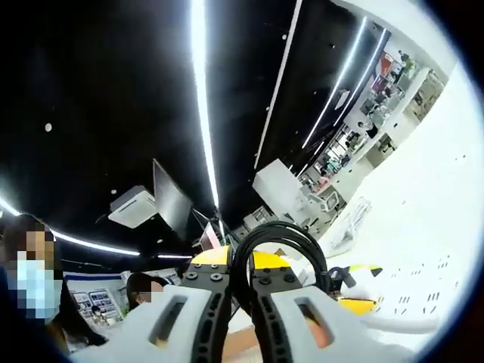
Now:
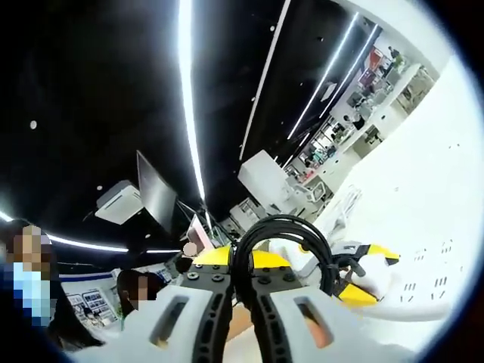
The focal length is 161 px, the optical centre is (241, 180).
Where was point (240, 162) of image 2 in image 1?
[255, 170]
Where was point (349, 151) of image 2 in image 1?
[363, 160]
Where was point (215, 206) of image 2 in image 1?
[229, 214]
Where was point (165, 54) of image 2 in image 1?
[181, 64]
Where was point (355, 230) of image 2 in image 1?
[362, 242]
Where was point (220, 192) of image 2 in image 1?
[234, 200]
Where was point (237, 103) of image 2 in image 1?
[252, 113]
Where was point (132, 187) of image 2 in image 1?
[147, 192]
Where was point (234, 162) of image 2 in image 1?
[249, 170]
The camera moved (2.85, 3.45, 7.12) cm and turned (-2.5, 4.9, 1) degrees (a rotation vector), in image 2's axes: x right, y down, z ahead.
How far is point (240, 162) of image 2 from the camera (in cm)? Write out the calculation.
Same point in image 1: (255, 170)
Lens distortion: small
Without the rotation = (255, 170) rotated by (2.5, -4.9, -1) degrees = (241, 163)
Disparity in x = 241 - 240 = 1 px, too small to triangulate
Depth ≈ 499.4 cm
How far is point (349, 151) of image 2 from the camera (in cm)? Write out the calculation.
Same point in image 1: (363, 160)
Lens distortion: too large to triangulate
Depth ≈ 229.3 cm
